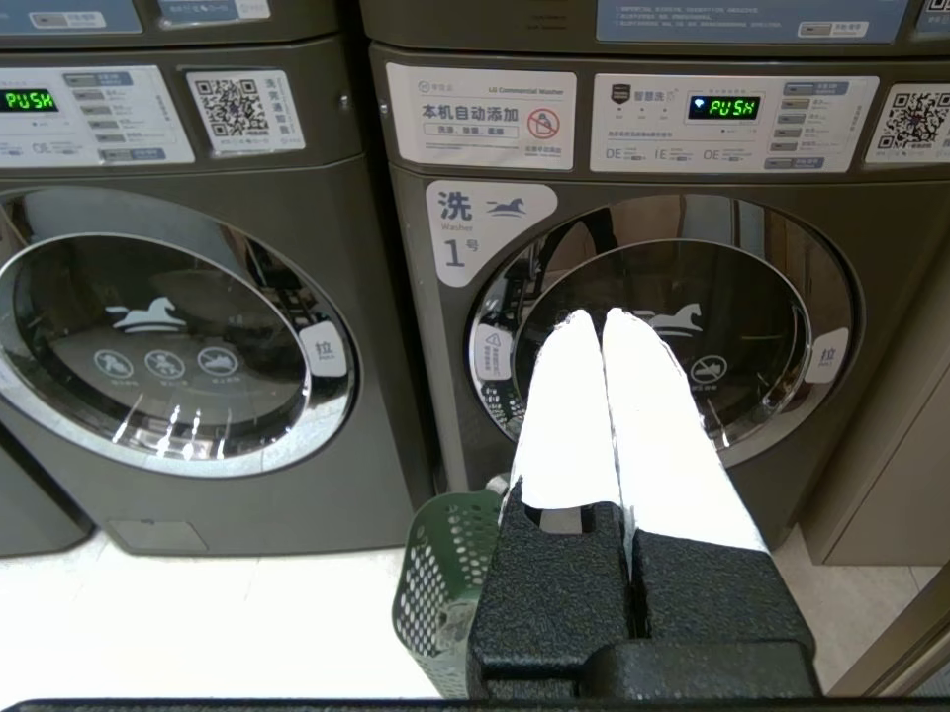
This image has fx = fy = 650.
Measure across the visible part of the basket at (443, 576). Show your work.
Physical span ≈ 29.0 cm
Opposite edges: (423, 672), (462, 494)
Span in the image = √((462 − 423)² + (672 − 494)²) = 182 px
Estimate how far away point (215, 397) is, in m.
1.009
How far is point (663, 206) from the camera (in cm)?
75.4
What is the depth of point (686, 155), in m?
0.701
